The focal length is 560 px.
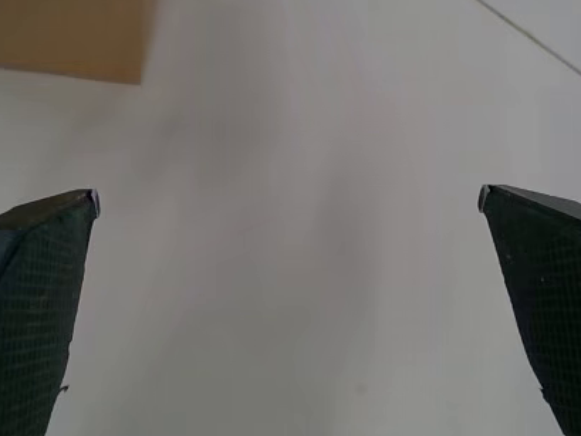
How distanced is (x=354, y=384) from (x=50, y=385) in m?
0.113

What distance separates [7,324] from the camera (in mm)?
66

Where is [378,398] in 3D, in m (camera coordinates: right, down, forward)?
(0.026, 0.054, 0.174)

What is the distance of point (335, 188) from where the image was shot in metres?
0.225

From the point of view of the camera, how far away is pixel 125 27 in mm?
210

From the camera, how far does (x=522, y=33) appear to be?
357 mm

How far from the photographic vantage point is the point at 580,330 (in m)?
0.076

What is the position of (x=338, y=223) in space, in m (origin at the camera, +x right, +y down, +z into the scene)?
(0.018, 0.002, 0.214)

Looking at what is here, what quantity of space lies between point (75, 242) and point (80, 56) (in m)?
0.151

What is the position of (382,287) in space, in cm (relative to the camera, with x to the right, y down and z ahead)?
(3.2, 2.4, 19.8)

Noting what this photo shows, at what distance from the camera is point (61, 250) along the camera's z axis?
0.279 ft

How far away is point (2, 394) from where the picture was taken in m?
0.066

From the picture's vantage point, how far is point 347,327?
187 millimetres

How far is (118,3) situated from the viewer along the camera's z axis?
204 millimetres

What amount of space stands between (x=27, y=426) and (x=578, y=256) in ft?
0.248
